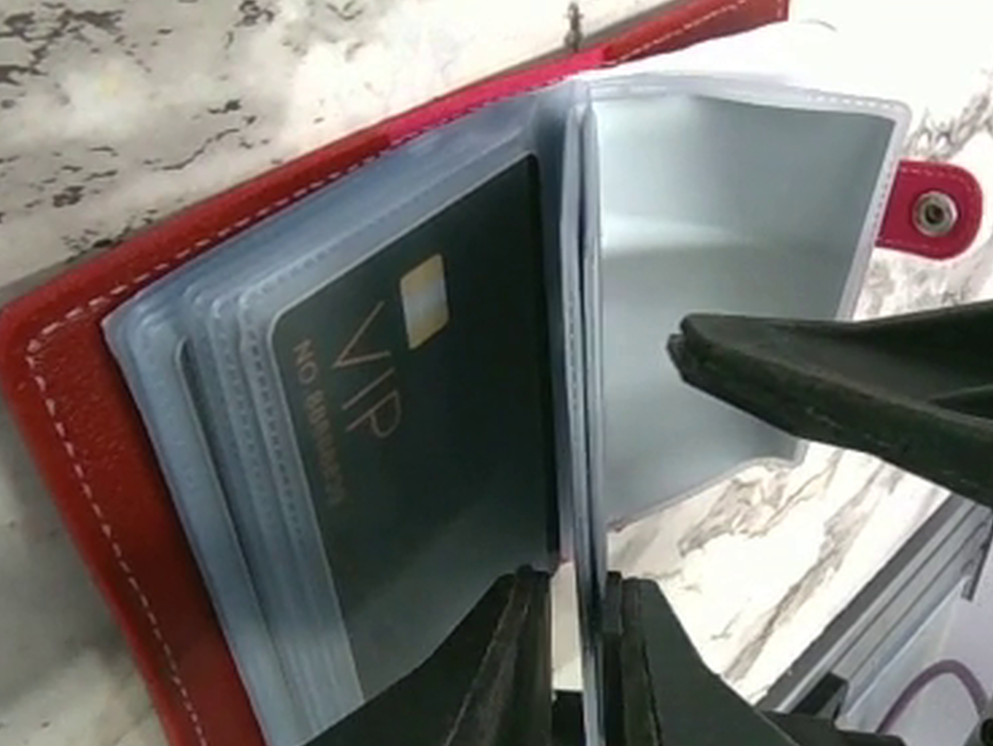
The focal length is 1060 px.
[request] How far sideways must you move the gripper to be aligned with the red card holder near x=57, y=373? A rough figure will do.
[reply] left by 0.05 m
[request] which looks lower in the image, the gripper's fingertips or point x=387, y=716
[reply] point x=387, y=716
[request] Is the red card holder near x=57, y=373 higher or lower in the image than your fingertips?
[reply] higher
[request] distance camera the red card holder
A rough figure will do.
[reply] roughly 0.11 m
